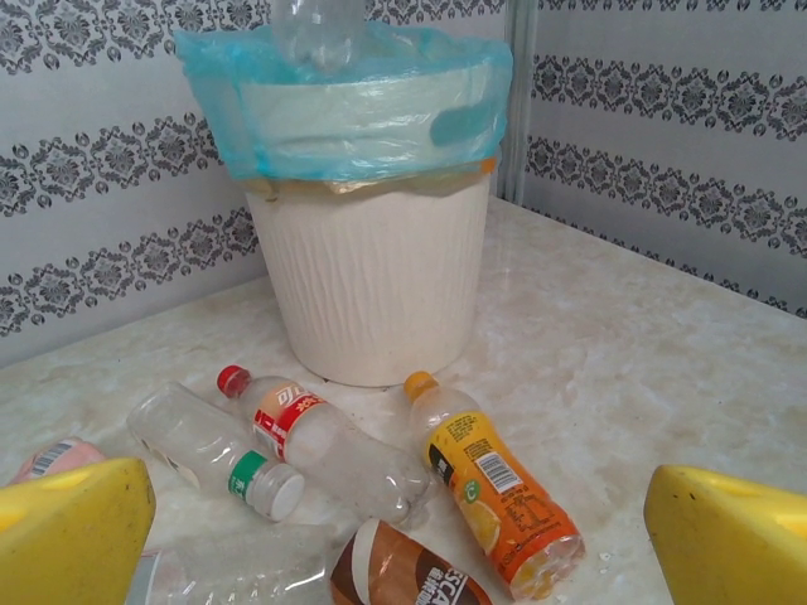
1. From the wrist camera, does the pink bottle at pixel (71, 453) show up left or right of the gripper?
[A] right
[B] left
B
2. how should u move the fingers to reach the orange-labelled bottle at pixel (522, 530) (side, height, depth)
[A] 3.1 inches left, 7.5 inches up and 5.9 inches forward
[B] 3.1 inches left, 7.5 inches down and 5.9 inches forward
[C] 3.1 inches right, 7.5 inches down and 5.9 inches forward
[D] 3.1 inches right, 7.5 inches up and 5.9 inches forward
C
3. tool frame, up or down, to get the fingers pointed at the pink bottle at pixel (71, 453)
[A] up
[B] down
B
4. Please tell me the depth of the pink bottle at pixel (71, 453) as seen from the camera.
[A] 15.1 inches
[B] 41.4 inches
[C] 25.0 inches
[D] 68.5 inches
A
